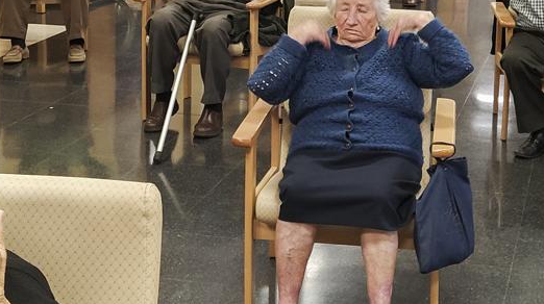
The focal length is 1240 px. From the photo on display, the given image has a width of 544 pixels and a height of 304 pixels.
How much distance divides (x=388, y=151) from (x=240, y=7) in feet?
7.80

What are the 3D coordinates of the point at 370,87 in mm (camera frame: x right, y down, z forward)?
(280, -184, 3588)

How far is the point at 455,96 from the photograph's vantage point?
649cm

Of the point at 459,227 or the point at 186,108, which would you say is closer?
the point at 459,227

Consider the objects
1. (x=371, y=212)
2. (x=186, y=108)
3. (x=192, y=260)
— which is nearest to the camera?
(x=371, y=212)

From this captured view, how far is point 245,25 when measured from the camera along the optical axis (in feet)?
18.8

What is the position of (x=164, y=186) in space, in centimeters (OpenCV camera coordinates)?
(-42, 14, 482)

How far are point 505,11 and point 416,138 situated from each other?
2234mm

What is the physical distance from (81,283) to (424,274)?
1.77m

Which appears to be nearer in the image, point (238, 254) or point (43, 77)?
point (238, 254)

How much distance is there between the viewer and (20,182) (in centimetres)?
218

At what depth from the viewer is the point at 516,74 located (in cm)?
531

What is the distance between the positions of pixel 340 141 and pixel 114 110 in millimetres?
2629

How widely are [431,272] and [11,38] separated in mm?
4106

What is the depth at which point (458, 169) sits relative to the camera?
11.3 feet

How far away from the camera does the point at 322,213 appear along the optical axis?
340 centimetres

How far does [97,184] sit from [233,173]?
2.85 metres

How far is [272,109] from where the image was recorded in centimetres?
389

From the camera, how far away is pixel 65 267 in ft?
7.04

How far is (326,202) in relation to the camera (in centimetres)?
339

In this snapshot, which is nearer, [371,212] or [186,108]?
[371,212]

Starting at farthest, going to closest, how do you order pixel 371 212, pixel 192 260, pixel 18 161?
pixel 18 161
pixel 192 260
pixel 371 212

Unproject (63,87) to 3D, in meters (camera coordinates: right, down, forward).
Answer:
(-1.10, -0.34, 6.46)
